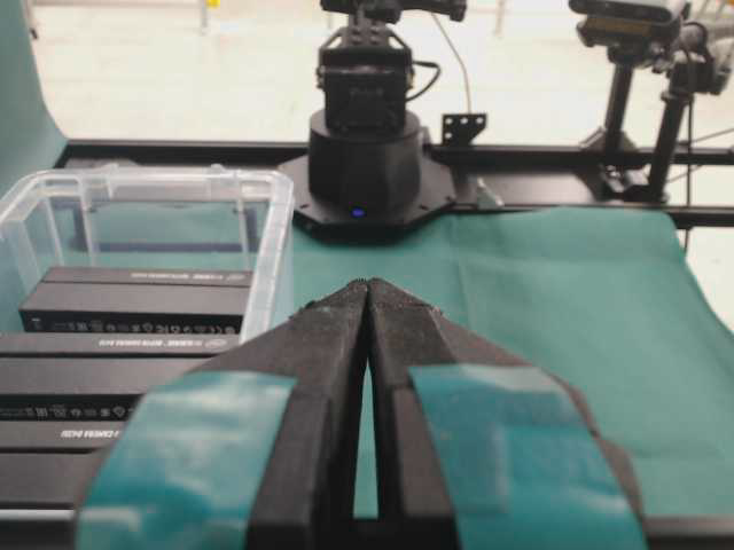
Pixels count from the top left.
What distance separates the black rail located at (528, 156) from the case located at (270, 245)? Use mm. Approximately 637mm
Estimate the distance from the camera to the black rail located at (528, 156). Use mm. Approximately 997mm
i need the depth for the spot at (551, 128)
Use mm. Approximately 2970mm
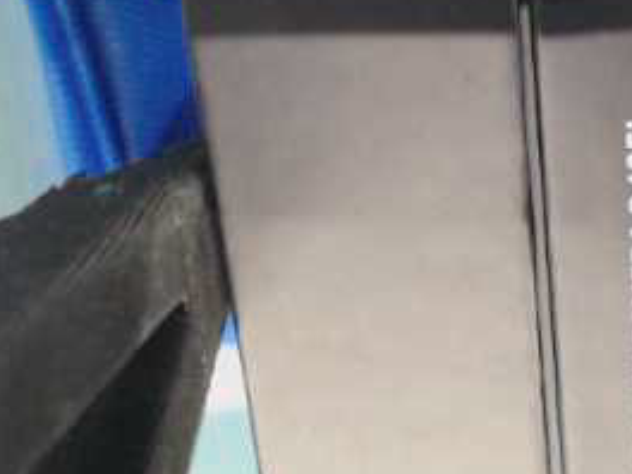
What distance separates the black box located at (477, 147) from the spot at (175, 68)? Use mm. Approximately 74mm
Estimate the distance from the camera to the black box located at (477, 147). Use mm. Approximately 146mm
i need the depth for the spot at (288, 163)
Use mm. Approximately 148mm
